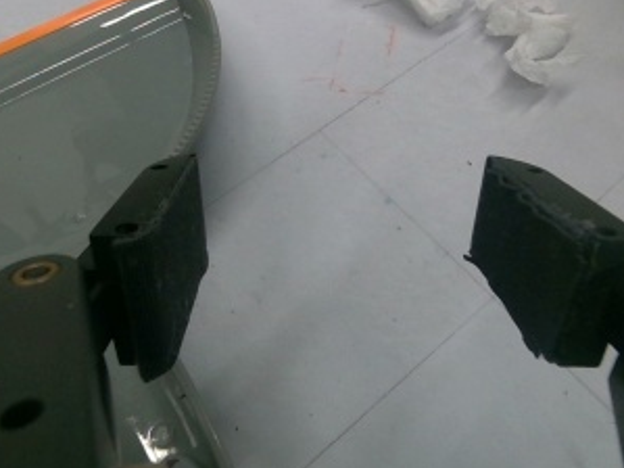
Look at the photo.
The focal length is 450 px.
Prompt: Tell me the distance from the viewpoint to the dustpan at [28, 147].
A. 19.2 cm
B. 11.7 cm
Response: A.

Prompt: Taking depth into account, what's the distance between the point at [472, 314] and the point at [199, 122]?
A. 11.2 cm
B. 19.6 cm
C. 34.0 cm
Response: A.

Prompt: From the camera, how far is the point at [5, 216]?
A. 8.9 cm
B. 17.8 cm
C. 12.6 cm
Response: B.

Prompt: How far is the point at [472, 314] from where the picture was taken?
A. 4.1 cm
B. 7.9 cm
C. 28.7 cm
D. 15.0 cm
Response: D.

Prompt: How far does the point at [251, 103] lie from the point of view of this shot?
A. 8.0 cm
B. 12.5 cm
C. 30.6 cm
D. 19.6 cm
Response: D.

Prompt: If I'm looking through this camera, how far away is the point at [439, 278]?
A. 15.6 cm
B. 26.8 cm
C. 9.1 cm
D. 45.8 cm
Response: A.

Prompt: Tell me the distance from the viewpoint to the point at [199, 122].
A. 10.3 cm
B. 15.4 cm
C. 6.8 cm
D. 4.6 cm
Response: B.

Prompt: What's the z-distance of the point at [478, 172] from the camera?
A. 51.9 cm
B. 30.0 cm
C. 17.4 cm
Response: C.

